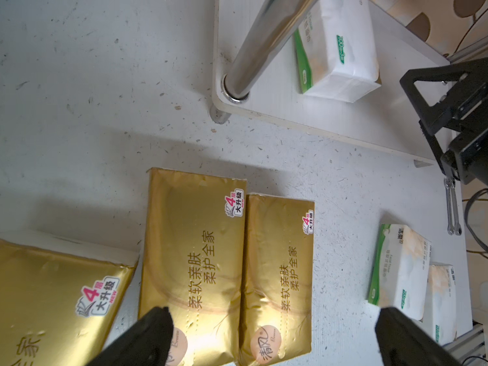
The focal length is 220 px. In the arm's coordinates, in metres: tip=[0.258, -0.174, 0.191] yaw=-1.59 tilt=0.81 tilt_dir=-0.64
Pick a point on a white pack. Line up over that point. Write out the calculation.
White pack: pixel (333, 37)
Where the gripper would land: (210, 277)
Offset right in the image ~ 0.097 m
Offset up in the image ~ 0.214 m
Image right, in the arm's axes = (cos(yaw), sin(yaw)) = (cos(-1.59), sin(-1.59)) = (-0.019, -1.000)
Image up, in the arm's axes = (-sin(yaw), cos(yaw)) = (1.000, -0.019)
Move = offset right * image right + offset up * image up = 0.097 * (-0.019, -1.000) + 0.214 * (1.000, -0.019) = (0.212, -0.101) m
Goal = tip + move = (0.258, -0.174) + (0.212, -0.101) = (0.470, -0.275) m
Length of the move = sqrt(0.212**2 + (-0.101)**2) = 0.235 m
Lined up to begin with (within 0.02 m)? 0.235 >= 0.02, so no
